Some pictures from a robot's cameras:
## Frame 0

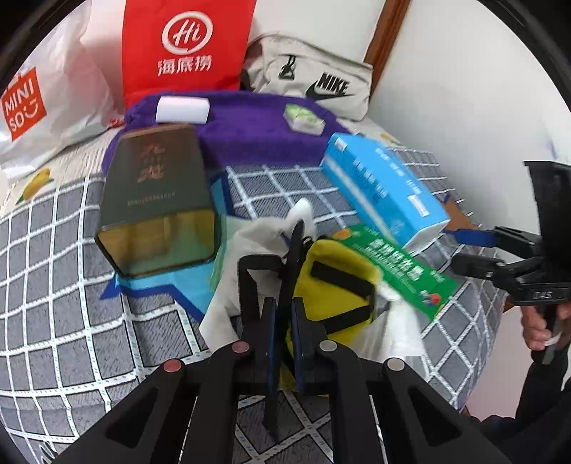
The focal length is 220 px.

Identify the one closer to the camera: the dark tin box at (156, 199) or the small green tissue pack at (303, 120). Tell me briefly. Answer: The dark tin box sits closer.
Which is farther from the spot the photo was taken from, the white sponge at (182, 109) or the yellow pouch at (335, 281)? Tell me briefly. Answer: Looks like the white sponge.
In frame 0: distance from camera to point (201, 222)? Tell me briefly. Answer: 125 millimeters, roughly.
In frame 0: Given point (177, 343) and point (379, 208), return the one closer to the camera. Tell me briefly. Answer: That's point (177, 343).
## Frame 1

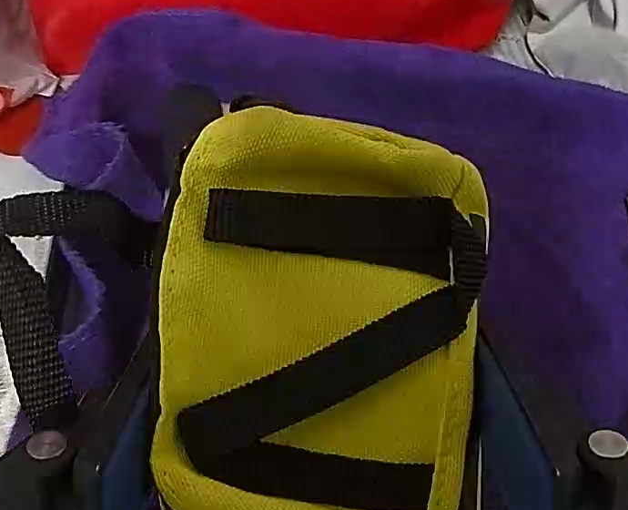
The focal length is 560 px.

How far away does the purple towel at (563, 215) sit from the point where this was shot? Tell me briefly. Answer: The purple towel at (563, 215) sits about 244 millimeters away.
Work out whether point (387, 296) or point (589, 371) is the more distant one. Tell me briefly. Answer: Point (589, 371) is farther.
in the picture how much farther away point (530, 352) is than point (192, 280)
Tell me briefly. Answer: My estimate is 110 millimeters.
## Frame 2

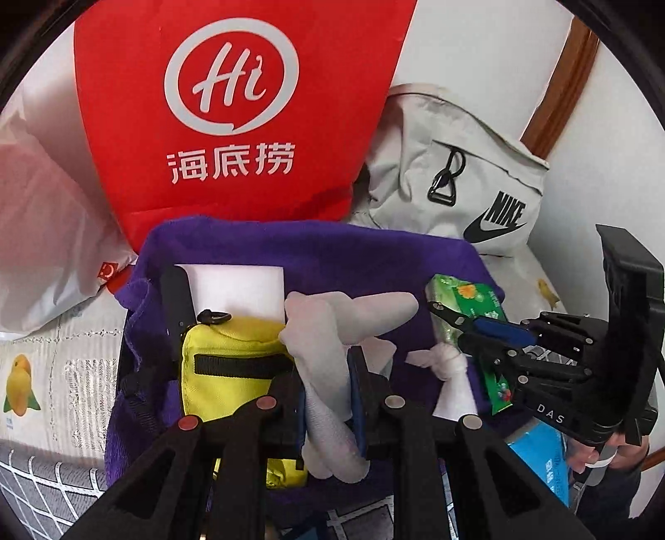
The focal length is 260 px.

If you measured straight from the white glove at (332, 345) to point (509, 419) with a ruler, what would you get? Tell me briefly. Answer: I'd say 187 millimeters.
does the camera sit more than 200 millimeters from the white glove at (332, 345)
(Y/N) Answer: N
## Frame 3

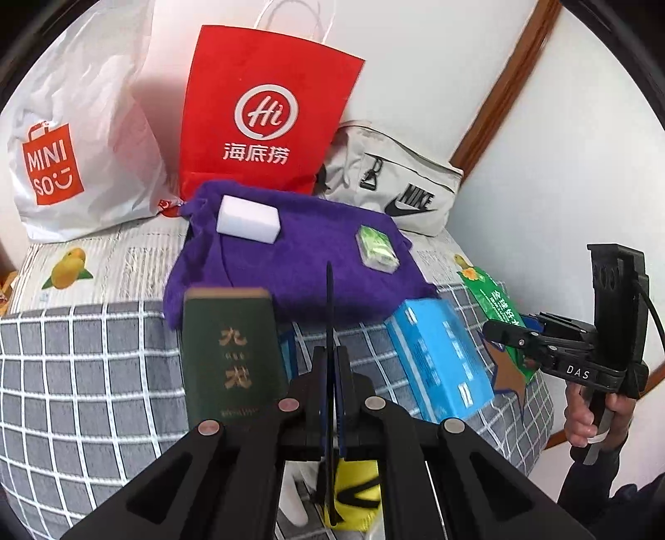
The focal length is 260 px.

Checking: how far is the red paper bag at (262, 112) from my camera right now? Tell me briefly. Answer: Roughly 271 millimeters.
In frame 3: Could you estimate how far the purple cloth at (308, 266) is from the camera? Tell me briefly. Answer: Maybe 337 millimeters.
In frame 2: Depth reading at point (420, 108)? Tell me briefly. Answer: I'd say 191 millimeters.
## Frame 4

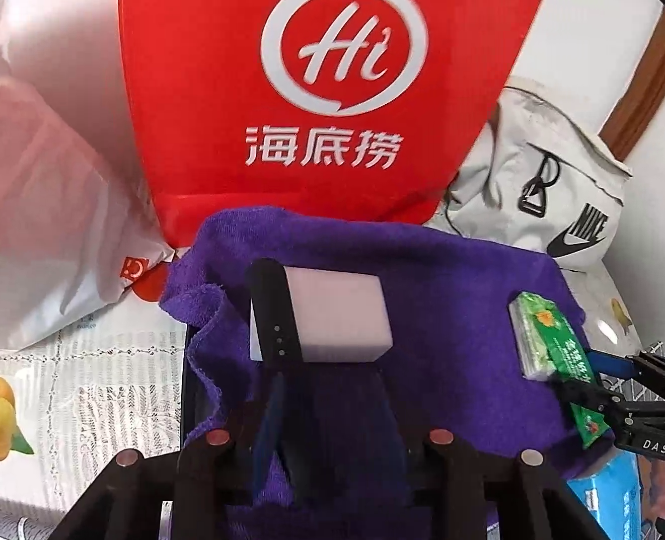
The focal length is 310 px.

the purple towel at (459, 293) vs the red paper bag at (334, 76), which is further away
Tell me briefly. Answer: The purple towel is the more distant one.
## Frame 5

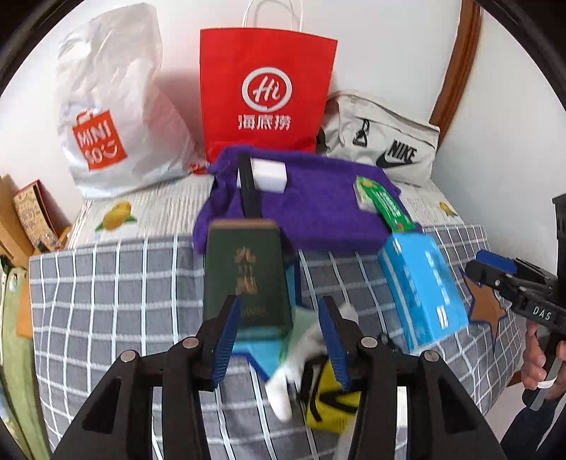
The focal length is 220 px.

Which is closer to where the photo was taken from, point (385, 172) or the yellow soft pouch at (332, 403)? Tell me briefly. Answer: the yellow soft pouch at (332, 403)
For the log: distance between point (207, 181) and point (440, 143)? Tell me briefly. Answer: Close to 760 millimeters.
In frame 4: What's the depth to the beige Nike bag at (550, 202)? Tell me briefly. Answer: It's roughly 240 millimeters from the lens.
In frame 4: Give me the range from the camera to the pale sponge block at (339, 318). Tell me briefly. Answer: About 170 millimeters from the camera.
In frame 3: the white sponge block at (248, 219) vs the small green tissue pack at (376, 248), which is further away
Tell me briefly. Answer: I'd go with the small green tissue pack.
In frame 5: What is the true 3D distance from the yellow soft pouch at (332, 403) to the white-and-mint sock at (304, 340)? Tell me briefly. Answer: That's roughly 72 millimeters.
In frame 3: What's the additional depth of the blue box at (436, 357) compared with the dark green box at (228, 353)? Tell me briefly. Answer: Just about 81 millimeters.
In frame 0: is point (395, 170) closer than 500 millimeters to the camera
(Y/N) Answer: Y
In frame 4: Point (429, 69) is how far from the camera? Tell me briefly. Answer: Estimated at 141 millimeters.
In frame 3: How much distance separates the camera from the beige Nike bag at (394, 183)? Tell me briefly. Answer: The camera is 426 millimeters from the beige Nike bag at (394, 183).
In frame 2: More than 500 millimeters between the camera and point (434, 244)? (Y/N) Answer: N
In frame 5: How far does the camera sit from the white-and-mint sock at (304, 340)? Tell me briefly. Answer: It's 183 millimeters away.
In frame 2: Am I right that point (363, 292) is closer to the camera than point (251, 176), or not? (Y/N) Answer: N
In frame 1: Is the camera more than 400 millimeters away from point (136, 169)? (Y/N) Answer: N
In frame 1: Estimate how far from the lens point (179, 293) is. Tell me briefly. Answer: Roughly 100 millimeters.
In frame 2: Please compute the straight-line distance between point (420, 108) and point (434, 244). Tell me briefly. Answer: 143 millimeters or so.
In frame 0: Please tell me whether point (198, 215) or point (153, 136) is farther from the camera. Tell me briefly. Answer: Point (153, 136) is further away.
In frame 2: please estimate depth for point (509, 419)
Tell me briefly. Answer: About 156 millimeters from the camera.
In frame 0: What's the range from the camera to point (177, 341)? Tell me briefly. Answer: The depth is 122 millimeters.
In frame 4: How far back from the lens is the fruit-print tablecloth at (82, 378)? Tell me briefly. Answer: That's 142 millimeters.
